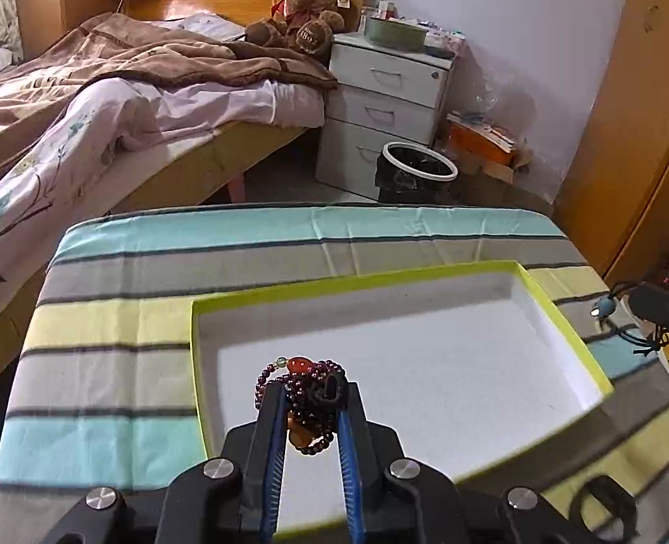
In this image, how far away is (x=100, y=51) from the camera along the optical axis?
4.221ft

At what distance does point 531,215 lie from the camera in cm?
46.7

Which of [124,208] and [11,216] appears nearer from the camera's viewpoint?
[11,216]

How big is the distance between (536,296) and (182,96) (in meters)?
0.850

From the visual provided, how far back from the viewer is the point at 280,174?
4.851 feet

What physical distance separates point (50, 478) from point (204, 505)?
0.179m

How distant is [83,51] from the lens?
1312 millimetres

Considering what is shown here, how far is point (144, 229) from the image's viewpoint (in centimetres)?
32.7

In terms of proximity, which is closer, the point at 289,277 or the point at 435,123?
the point at 289,277

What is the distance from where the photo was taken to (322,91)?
120.9 centimetres

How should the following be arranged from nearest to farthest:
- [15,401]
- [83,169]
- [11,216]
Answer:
[15,401]
[11,216]
[83,169]

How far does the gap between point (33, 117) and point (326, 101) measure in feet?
3.077

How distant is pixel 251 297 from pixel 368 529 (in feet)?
0.674

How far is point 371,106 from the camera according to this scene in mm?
1221

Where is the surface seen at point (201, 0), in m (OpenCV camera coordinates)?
(-0.650, -1.403, 1.531)

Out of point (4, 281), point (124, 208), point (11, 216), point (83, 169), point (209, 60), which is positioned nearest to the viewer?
point (11, 216)

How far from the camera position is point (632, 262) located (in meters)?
0.823

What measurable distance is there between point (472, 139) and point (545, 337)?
4.134 ft

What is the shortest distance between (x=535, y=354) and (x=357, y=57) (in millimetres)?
1140

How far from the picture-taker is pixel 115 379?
21.3 cm

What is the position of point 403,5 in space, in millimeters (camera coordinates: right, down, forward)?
(307, -1142, 1349)

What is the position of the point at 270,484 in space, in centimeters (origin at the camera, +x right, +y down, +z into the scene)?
(-1.3, 4.4, 7.1)

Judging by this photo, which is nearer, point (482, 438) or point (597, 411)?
point (482, 438)
